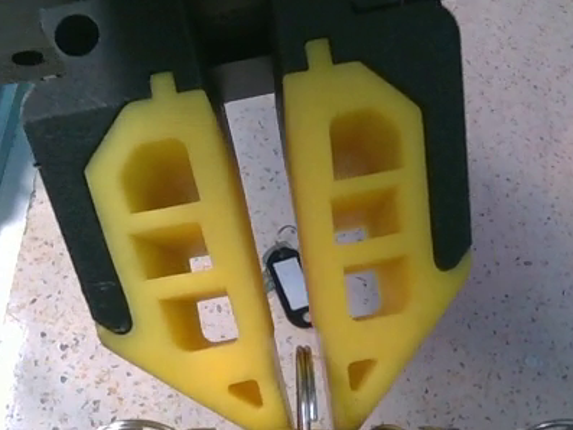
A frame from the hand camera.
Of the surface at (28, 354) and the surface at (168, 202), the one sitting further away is the surface at (28, 354).
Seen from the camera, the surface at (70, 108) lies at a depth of eight centimetres.
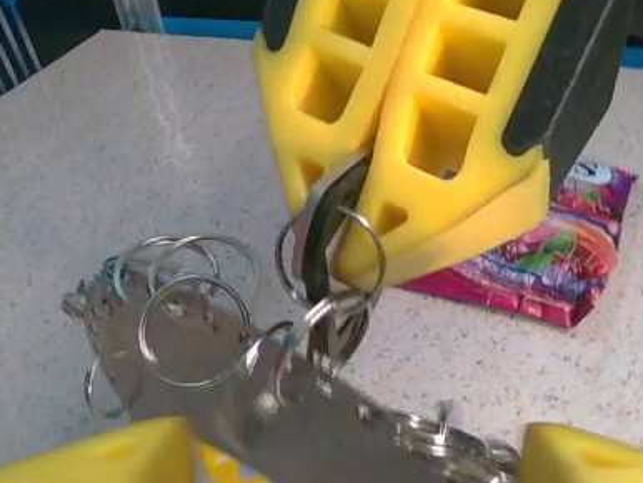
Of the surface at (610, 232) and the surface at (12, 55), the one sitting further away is the surface at (12, 55).
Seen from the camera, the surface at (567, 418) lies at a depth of thirty-three centimetres.
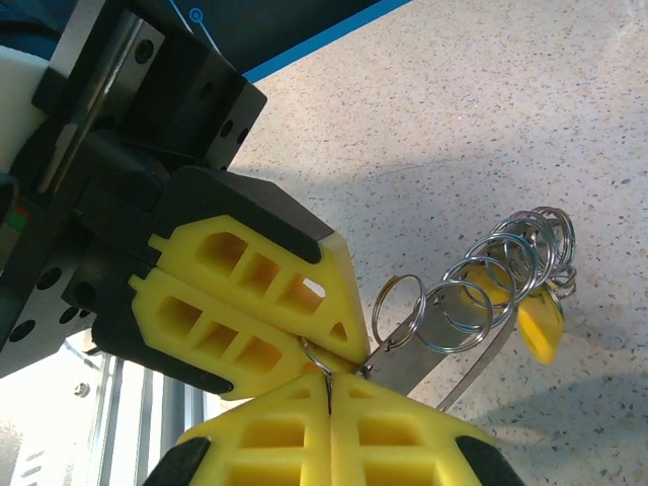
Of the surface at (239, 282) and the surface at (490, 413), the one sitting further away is the surface at (490, 413).
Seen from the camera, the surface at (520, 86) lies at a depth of thirty-four centimetres.
